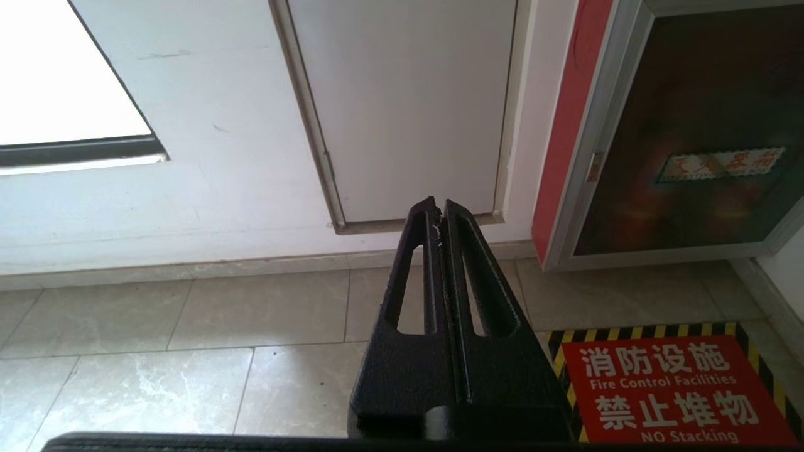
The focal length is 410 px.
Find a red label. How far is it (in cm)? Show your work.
Location: (668, 390)
Opposite edges: (573, 387), (765, 390)
Span in the image = sqrt((765 - 573)**2 + (390 - 387)**2) = 192 px
True span ~ 51.7 cm
Distance = focal length * true span / span in the image = 410 * 51.7 / 192 = 110.4 cm
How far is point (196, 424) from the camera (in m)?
1.20
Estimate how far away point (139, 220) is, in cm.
135.2
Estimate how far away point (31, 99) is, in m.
1.12
